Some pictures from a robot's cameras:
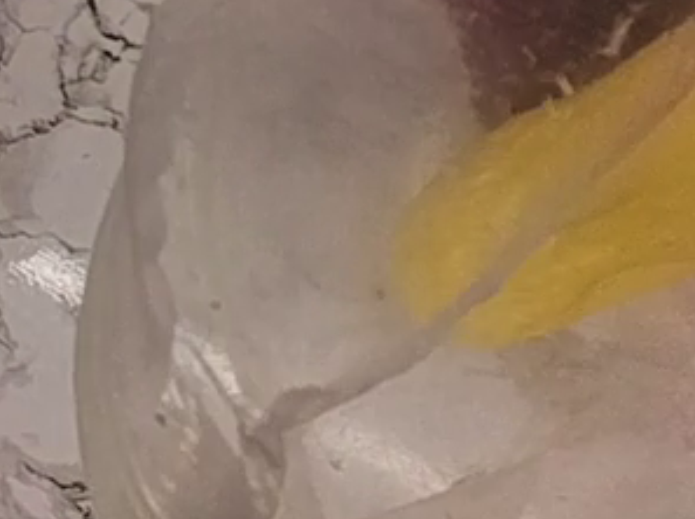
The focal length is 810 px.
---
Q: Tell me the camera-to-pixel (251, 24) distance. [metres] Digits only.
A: 0.255
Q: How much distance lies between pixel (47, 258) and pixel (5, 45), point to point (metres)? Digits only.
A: 0.082
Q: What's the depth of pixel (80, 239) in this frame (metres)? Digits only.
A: 0.281
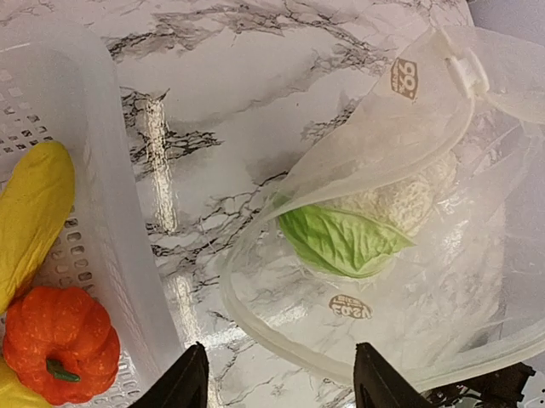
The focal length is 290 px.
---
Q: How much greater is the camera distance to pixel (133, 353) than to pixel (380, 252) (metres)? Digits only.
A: 0.053
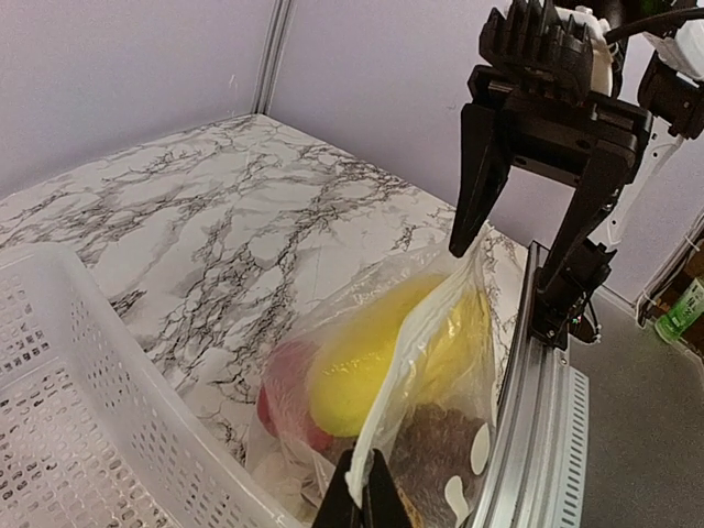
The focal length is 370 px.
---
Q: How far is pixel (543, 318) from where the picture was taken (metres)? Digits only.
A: 0.507
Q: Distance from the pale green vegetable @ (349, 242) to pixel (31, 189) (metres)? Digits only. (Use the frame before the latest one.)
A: 0.167
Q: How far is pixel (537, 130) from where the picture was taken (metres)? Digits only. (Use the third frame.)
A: 0.168
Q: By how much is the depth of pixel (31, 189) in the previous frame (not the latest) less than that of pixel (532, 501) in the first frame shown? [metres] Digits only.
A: 0.161
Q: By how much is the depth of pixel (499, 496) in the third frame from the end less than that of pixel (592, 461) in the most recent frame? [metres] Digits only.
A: 0.067
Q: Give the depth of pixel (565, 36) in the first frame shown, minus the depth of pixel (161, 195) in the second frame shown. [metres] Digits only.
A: 0.042
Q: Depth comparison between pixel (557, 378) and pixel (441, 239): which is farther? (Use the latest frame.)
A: pixel (441, 239)
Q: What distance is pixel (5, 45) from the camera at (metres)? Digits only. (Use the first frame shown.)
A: 0.274
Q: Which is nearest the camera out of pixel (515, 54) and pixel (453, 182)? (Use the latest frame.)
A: pixel (515, 54)
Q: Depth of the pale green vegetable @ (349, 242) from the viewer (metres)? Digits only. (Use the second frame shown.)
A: 0.131
